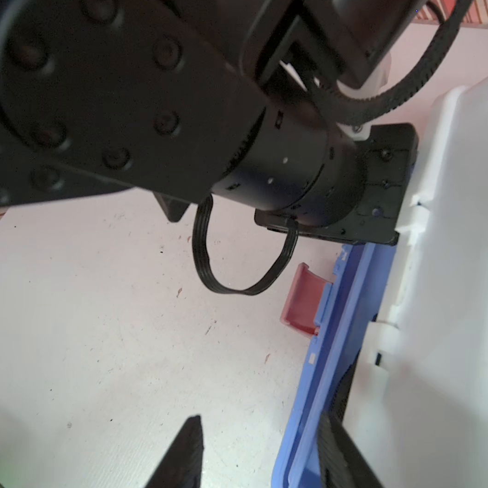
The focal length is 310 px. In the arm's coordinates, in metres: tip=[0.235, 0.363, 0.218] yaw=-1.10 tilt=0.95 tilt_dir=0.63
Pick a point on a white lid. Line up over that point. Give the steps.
White lid: at (477, 267)
Going straight down, the gripper lands at: (295, 426)
Offset right in the picture: about 0.081 m
Offset up in the picture: about 0.049 m
Picture right, in the arm's axes = (cos(yaw), sin(yaw)) = (cos(-1.10), sin(-1.10)) = (0.454, -0.891)
Picture up, in the arm's axes = (-sin(yaw), cos(yaw)) = (0.891, 0.454)
Move = offset right * picture right + offset up * picture up = 0.081 * (0.454, -0.891) + 0.049 * (0.891, 0.454) = (0.080, -0.050) m
Target = tip + move = (0.235, 0.363) + (0.080, -0.050) = (0.315, 0.313) m
Length of the move = sqrt(0.080^2 + (-0.050)^2) = 0.094 m
Already lined up (within 0.02 m)? 0.094 >= 0.02, so no
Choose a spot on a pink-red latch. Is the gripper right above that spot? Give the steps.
Pink-red latch: at (302, 300)
Going straight down, the gripper lands at: (295, 426)
Offset right in the picture: about 0.011 m
Offset up in the picture: about 0.079 m
Picture right, in the arm's axes = (cos(yaw), sin(yaw)) = (cos(-1.10), sin(-1.10)) = (0.454, -0.891)
Picture up, in the arm's axes = (-sin(yaw), cos(yaw)) = (0.891, 0.454)
Move = offset right * picture right + offset up * picture up = 0.011 * (0.454, -0.891) + 0.079 * (0.891, 0.454) = (0.075, 0.026) m
Target = tip + move = (0.235, 0.363) + (0.075, 0.026) = (0.310, 0.389) m
Length of the move = sqrt(0.075^2 + 0.026^2) = 0.079 m
Lined up (within 0.02 m)? 0.079 >= 0.02, so no
